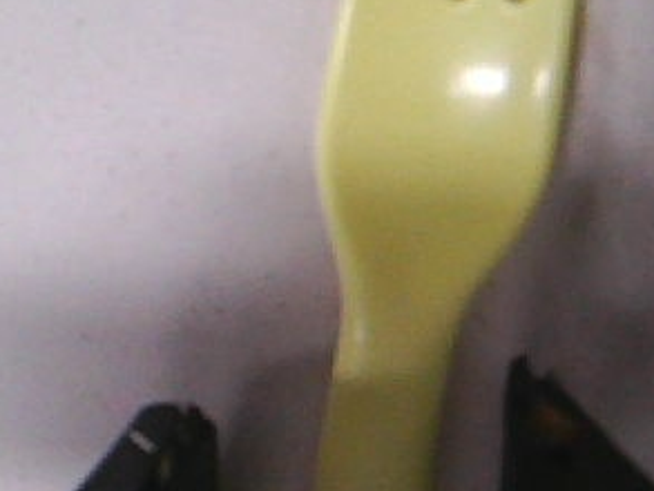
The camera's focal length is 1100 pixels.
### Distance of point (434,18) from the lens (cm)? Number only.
11.4

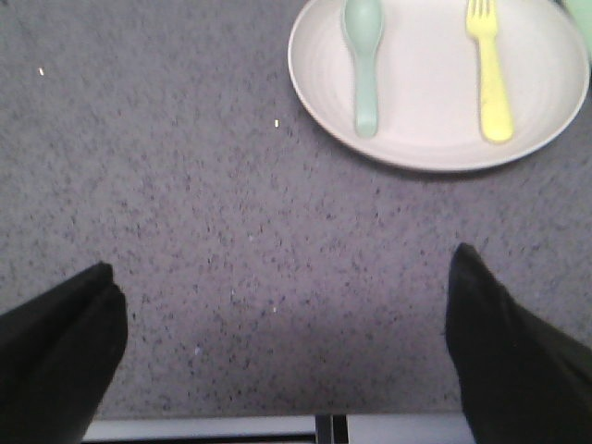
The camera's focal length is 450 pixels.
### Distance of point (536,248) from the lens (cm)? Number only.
30.1

